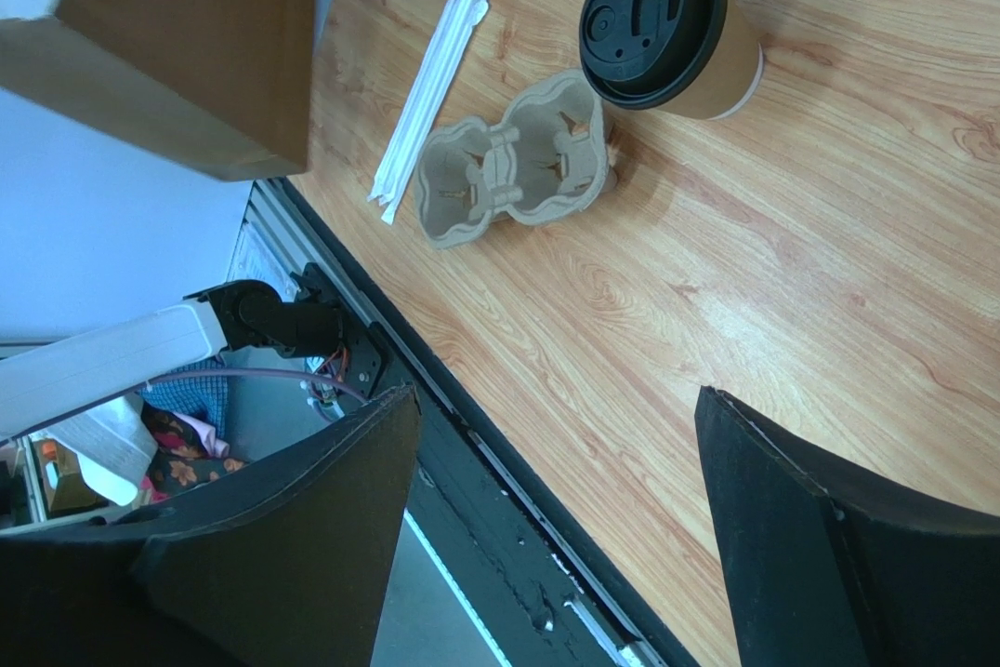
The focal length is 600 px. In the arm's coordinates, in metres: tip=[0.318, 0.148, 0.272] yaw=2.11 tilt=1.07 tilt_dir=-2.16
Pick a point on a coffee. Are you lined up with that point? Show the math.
Coffee: pixel (670, 46)
Spot straight below the gripper: (833, 366)
Offset right in the image ≈ -0.047 m
Offset up in the image ≈ 0.165 m
Image right, in the arm's axes = (cos(yaw), sin(yaw)) = (cos(2.11), sin(2.11)) = (-0.513, 0.858)
Image up, in the arm's axes = (-sin(yaw), cos(yaw)) = (-0.858, -0.513)
Move = offset right × image right + offset up × image up = -0.047 × (-0.513, 0.858) + 0.165 × (-0.858, -0.513) = (-0.117, -0.125) m
Target = tip + move = (0.318, 0.148) + (-0.117, -0.125) = (0.201, 0.023) m
Distance to move = √((-0.117)² + (-0.125)²) = 0.171 m
Lined up (within 0.02 m)? 0.171 ≥ 0.02, so no
